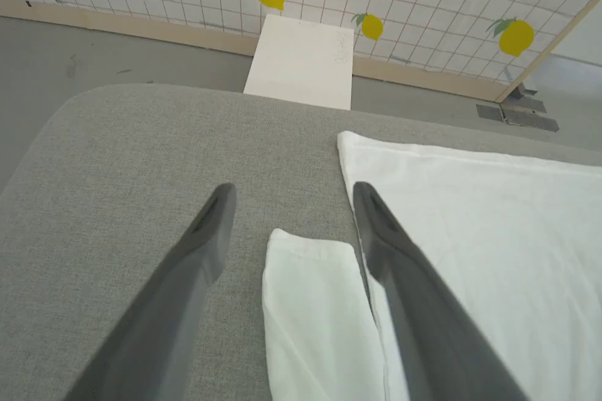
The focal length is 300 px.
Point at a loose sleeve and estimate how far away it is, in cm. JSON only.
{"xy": [308, 256], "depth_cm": 22.7}
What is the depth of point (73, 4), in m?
0.800
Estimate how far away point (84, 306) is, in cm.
20.6
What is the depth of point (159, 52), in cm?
85.6
